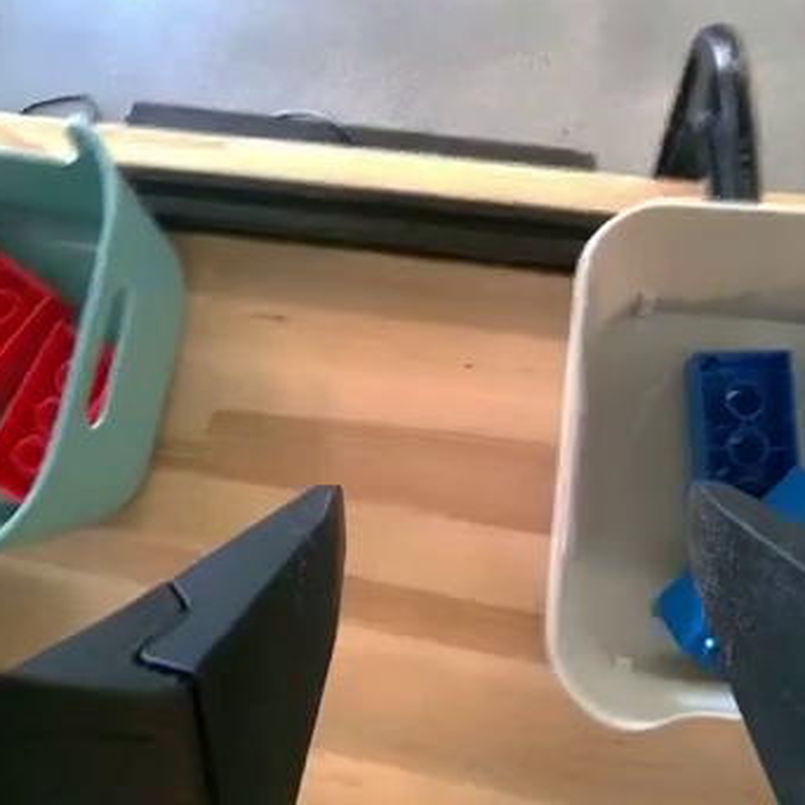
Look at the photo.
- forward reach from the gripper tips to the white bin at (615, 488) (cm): 15.2
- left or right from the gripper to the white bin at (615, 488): right
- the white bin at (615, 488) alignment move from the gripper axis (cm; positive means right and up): 4.9, -7.8
